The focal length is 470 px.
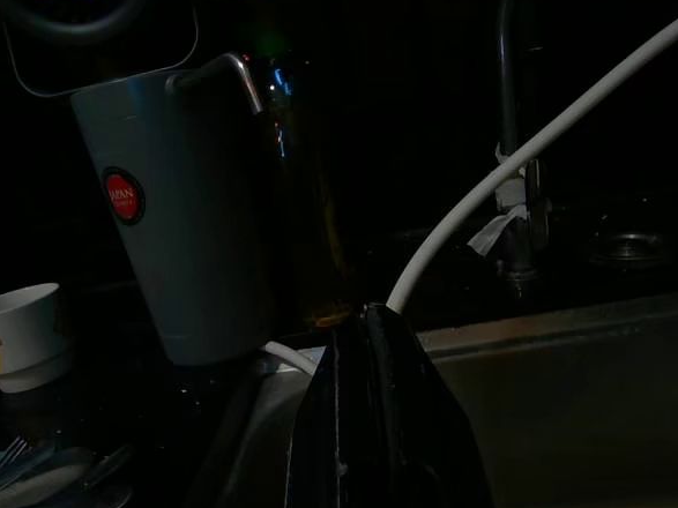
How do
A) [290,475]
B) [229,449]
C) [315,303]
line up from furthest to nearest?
[315,303]
[229,449]
[290,475]

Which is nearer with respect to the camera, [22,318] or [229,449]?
[229,449]

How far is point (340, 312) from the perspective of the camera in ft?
1.50

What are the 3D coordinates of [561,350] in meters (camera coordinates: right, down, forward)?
(0.195, 0.084, 0.408)

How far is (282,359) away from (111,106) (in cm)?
25.7

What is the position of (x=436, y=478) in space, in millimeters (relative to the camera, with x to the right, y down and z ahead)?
(13, 30, 63)

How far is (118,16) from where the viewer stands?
0.34 m

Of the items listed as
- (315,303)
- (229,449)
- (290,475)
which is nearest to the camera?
(290,475)

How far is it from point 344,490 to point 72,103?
1.310 feet

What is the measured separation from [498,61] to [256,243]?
26.3cm

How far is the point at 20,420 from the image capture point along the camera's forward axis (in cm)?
38.3

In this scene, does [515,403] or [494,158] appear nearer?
[515,403]

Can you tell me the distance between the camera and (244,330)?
16.39 inches

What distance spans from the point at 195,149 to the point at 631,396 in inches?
16.88

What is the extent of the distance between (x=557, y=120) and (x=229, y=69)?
0.22 m

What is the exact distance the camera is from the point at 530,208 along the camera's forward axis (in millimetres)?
393

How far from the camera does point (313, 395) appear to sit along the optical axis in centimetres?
7.8

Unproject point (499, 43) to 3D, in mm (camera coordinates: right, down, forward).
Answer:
(135, -178, 393)

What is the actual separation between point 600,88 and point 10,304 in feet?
1.78

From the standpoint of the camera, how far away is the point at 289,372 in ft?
1.40

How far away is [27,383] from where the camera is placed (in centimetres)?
43.0

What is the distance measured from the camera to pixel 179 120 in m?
0.35

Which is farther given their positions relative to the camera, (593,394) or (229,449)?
(593,394)
